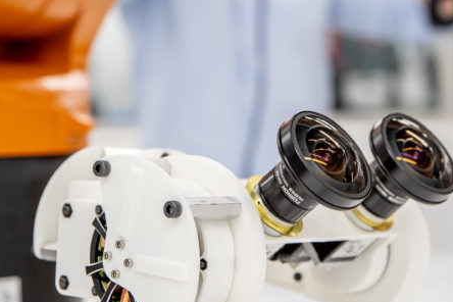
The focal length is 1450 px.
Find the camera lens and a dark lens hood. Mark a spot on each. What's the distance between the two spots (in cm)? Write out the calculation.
Camera lens: at (310, 173), depth ≈ 71.5 cm
Dark lens hood: at (313, 172), depth ≈ 71.5 cm
Gap across the image ≈ 0.2 cm
Depth gap = 71.5 - 71.5 = 0.0 cm
Total distance = √(gap across the image² + depth gap²) = √(0.2² + 0.0²) = 0.2 cm
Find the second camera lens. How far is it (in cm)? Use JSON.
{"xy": [405, 168], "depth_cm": 74.6}
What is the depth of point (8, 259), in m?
0.84
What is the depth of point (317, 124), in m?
0.74
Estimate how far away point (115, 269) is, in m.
0.74
